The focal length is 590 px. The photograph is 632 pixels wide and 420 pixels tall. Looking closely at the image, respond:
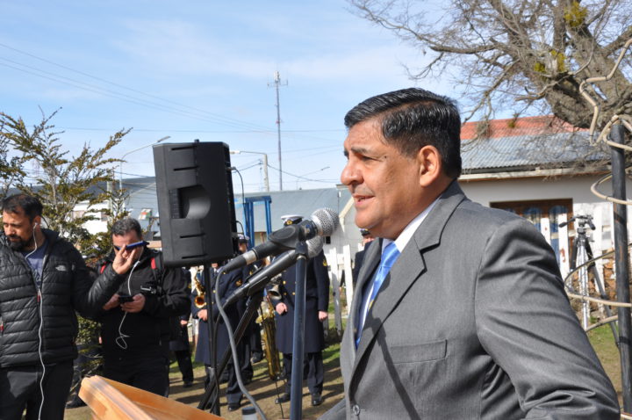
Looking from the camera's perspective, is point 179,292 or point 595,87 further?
point 595,87

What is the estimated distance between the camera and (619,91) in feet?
34.2

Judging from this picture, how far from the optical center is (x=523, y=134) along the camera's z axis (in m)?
18.2

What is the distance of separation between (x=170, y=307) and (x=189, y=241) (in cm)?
166

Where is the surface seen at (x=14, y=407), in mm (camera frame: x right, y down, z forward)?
(-2147, 1403, 4180)

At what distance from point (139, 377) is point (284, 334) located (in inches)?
126

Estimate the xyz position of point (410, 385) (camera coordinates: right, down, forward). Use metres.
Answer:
(0.25, 0.46, 1.53)

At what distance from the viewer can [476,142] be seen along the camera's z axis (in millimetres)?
13344

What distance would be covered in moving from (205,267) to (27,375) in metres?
1.85

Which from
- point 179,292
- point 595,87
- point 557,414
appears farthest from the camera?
point 595,87

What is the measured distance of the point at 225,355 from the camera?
258 cm

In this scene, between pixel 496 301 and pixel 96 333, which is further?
pixel 96 333

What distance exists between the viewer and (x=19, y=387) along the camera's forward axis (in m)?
4.21

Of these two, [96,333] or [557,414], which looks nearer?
[557,414]

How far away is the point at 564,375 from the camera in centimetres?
126

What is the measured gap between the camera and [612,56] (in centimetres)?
1066

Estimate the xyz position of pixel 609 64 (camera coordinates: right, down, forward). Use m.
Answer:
(5.27, -2.61, 10.54)

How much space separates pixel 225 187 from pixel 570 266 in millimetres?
8549

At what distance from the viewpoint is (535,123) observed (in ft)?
43.9

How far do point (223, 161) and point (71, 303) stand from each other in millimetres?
1920

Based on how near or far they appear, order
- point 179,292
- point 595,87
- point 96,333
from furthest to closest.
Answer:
1. point 595,87
2. point 96,333
3. point 179,292

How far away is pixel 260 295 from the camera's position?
7.68ft

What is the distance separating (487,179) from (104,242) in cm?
1264
